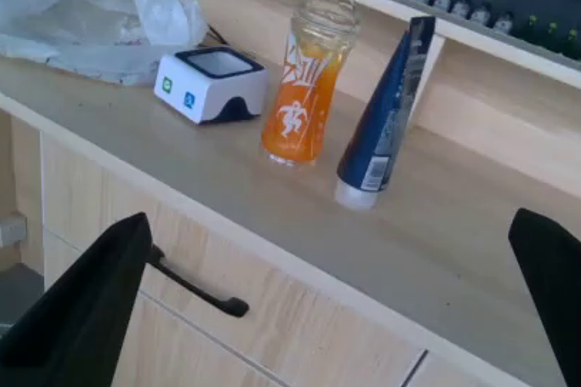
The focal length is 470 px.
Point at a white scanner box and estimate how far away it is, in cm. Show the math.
Location: (210, 82)
Edges: (154, 85), (266, 85)
Size in the image = 266 - 154 = 112 px
Physical size ~ 14.1 cm
Distance from the camera = focal length * physical size / size in the image = 470 * 14.1 / 112 = 59.2 cm
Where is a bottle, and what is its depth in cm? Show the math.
Location: (324, 19)
Edges: (284, 66), (336, 82)
Size in the image = sqrt((336 - 284)**2 + (82 - 66)**2) = 54 px
Physical size ~ 5.5 cm
Distance from the camera = focal length * physical size / size in the image = 470 * 5.5 / 54 = 47.9 cm
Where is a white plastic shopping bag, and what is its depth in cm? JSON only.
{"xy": [99, 32], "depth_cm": 74.7}
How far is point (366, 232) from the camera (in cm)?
48.5
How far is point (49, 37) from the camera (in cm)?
68.3
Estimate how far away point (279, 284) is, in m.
0.425
